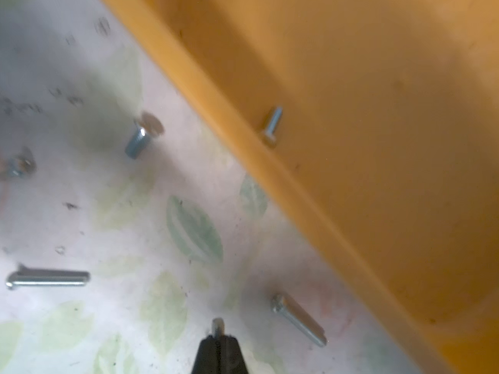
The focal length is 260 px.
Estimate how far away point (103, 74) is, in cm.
11.2
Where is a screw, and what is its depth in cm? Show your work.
Position in the image: (284, 306)
Opposite edges: (273, 297), (326, 342)
Apparent span = √((326 − 273)² + (342 − 297)²) = 70 px
Actual span ≈ 3.5 cm
Distance = focal length × actual span ÷ apparent span = 260 × 3.5 ÷ 70 = 13.0 cm
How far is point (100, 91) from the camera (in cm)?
11.2
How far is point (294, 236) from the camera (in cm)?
12.4
